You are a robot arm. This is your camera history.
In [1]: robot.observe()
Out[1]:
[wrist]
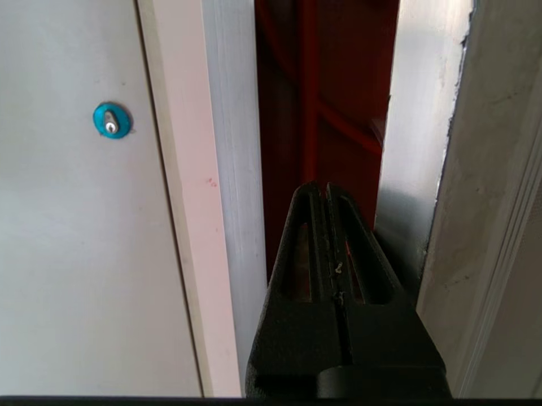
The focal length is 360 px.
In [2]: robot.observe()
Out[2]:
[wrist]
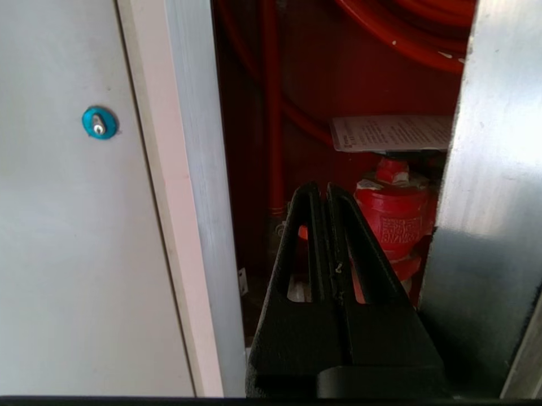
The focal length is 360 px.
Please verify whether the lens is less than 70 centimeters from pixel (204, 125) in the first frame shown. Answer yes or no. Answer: yes
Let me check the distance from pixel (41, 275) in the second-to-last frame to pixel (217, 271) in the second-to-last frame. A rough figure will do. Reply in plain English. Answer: Taking depth into account, pixel (41, 275) in the second-to-last frame and pixel (217, 271) in the second-to-last frame are 31 centimeters apart.
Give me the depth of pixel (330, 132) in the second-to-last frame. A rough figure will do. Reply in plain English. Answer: The camera is separated from pixel (330, 132) in the second-to-last frame by 46 centimeters.
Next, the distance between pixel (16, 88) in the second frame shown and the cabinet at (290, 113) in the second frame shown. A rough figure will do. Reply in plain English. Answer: Straight-line distance, pixel (16, 88) in the second frame shown to the cabinet at (290, 113) in the second frame shown: 40 centimeters.
